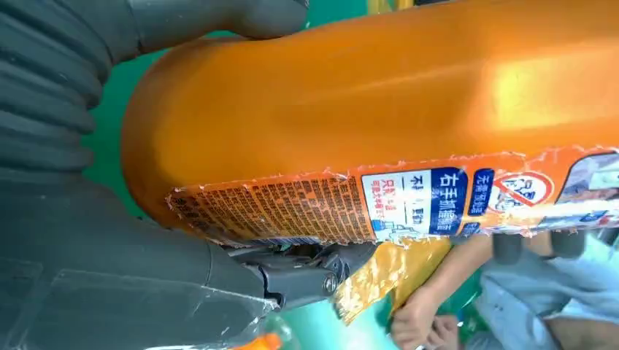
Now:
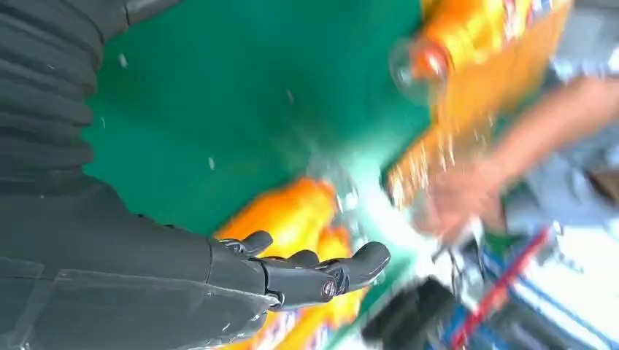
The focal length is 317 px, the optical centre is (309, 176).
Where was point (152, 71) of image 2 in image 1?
[100, 133]
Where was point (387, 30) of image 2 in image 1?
hidden
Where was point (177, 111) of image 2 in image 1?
[115, 174]
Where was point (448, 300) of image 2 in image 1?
out of view
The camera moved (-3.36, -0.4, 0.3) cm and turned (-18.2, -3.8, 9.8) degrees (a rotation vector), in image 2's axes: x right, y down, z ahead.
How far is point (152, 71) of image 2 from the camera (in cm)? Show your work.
Same point in image 1: (100, 133)
Lens distortion: small
With the camera's turn undone = (100, 133) rotated by (18.2, 3.8, -9.8) degrees = (101, 65)
Parallax in x = 101 - 152 = -51 px
Pixels from centre = 101 - 309 = -208 px
Depth = (focal length × move right - pixels from centre × move ahead) / parallax = (317 × (-3.36) - (-208) × 0.3) / (-51) = (-1065.12 - (-62.4)) / (-51) = -1002.72 / (-51) = 19.7 cm
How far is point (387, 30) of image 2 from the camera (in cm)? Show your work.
Same point in image 1: hidden, so can't triangulate
Depth ≈ 29.8 cm
